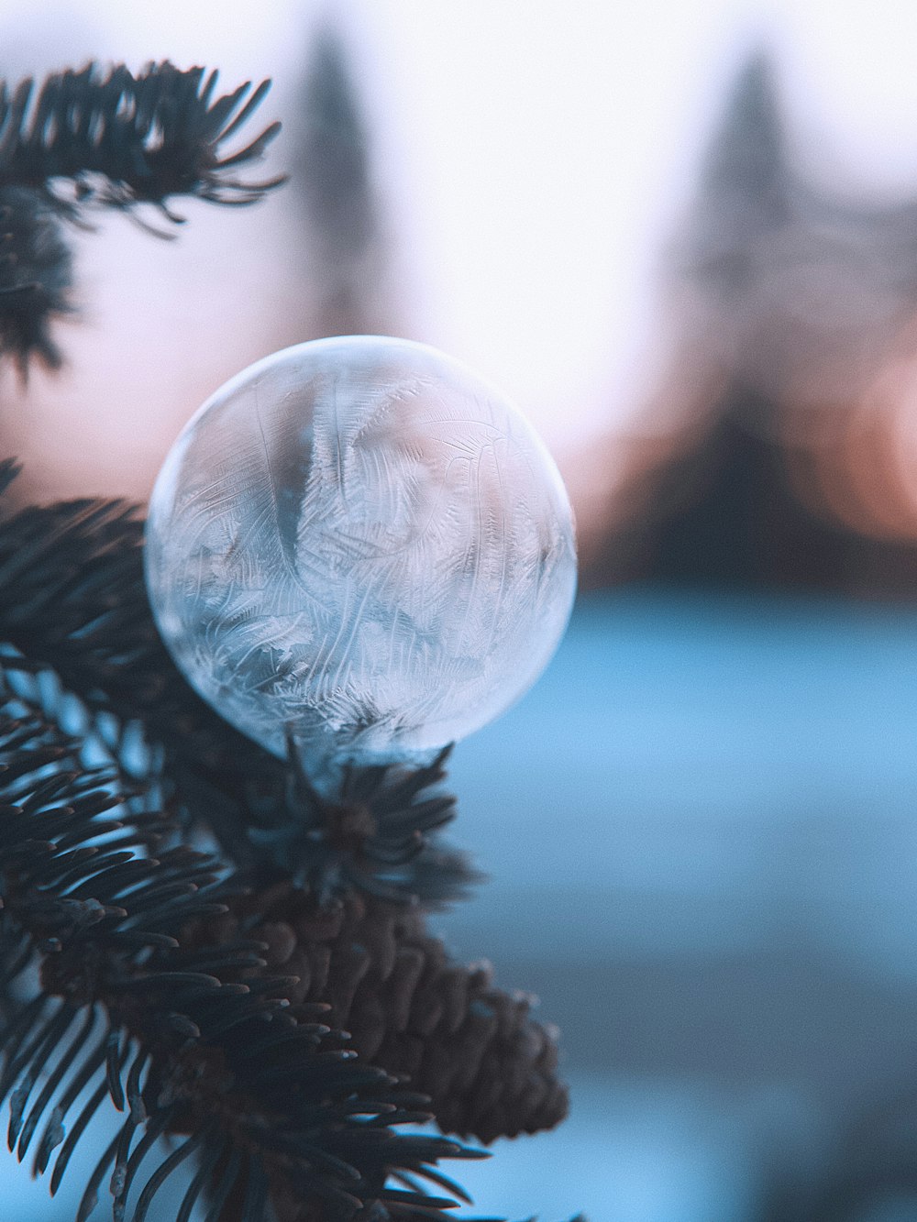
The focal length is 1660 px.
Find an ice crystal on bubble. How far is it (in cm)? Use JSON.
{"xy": [359, 549], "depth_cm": 20.9}
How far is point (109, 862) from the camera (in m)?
0.192
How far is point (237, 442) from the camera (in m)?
0.212
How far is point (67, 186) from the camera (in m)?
0.236
